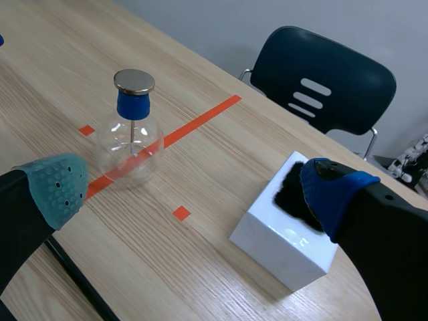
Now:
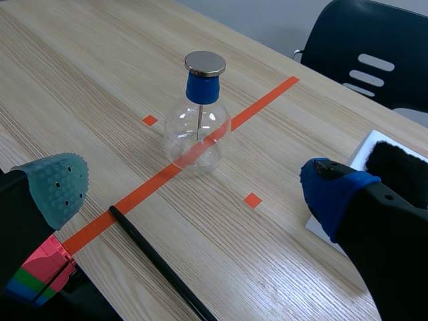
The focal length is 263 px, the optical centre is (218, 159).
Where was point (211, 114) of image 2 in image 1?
[143, 129]
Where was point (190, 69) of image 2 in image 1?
[118, 87]
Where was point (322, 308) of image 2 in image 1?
[236, 316]
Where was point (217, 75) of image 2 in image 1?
[146, 93]
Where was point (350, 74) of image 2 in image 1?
[294, 95]
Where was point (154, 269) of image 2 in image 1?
[72, 282]
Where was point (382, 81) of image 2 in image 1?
[321, 104]
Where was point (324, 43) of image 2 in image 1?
[270, 65]
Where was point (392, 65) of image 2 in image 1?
[329, 91]
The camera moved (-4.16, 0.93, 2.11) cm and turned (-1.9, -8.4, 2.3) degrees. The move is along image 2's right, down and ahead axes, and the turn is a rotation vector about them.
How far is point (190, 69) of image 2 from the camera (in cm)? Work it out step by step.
Match in image 1: (118, 87)
Lens distortion: small
Corrected for the turn = (118, 87) rotated by (1.9, 8.4, -2.3) degrees = (157, 84)
Parallax in x = 157 - 190 = -33 px
Pixels from centre = 157 - 218 = -61 px
Depth = (focal length · move right - pixels from centre · move ahead) / parallax = (263 · (-4.16) - (-61) · 2.11) / (-33) = (-1094.08 - (-128.71)) / (-33) = -965.37 / (-33) = 29.3 cm
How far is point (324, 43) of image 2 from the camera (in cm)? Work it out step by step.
Match in image 1: (270, 65)
Lens distortion: small
Corrected for the turn = (270, 65) rotated by (1.9, 8.4, -2.3) degrees = (308, 48)
Parallax in x = 308 - 324 = -16 px
Pixels from centre = 308 - 218 = 90 px
Depth = (focal length · move right - pixels from centre · move ahead) / parallax = (263 · (-4.16) - 90 · 2.11) / (-16) = (-1094.08 - 189.9) / (-16) = -1283.98 / (-16) = 80.2 cm
